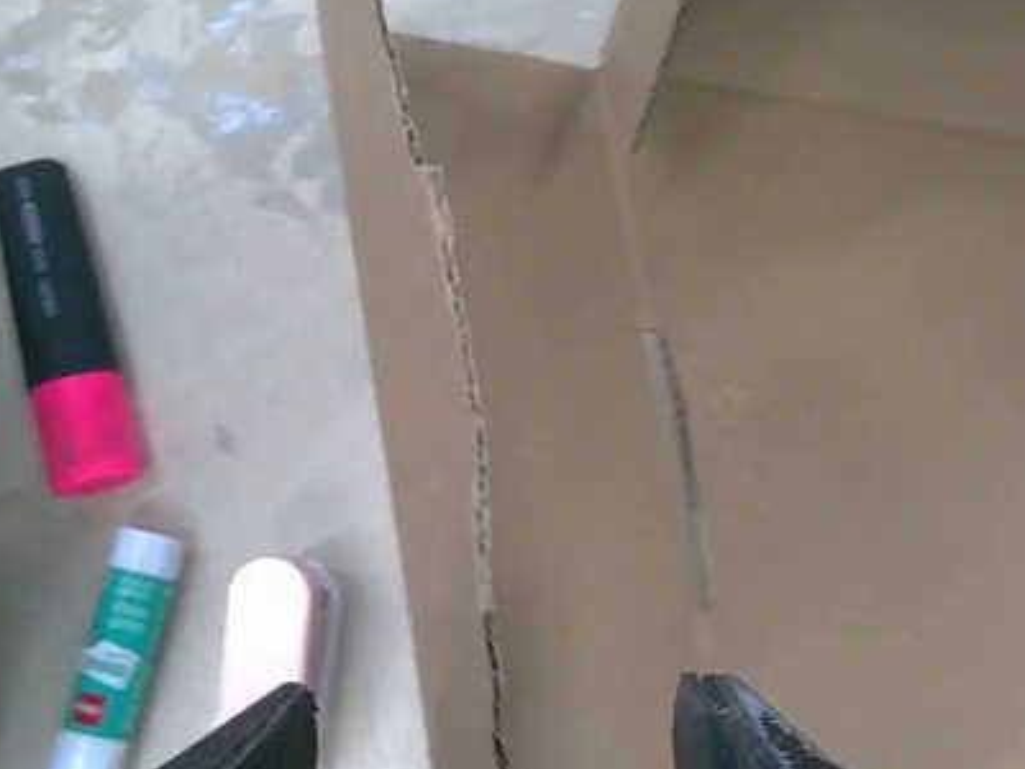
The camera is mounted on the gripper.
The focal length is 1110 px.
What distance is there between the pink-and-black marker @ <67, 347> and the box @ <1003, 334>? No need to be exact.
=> 27cm
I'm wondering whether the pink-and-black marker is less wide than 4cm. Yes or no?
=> yes
